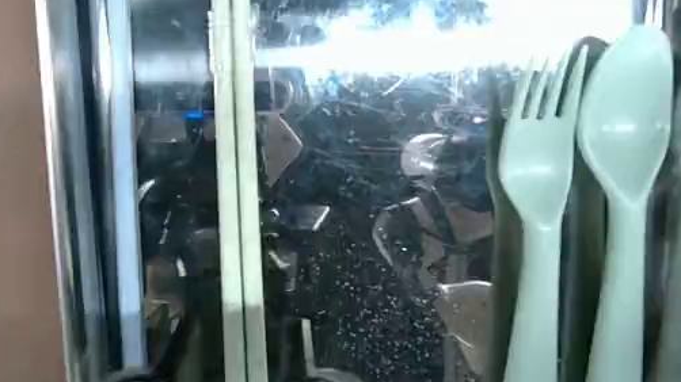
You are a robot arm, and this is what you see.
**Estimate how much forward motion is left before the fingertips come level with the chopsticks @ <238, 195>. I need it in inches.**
The axial distance from the jaws to the chopsticks @ <238, 195> is 0.4 in.

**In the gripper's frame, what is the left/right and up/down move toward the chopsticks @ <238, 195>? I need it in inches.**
The sideways and vertical offset from the gripper's axis to the chopsticks @ <238, 195> is 0.1 in left and 1.7 in up.

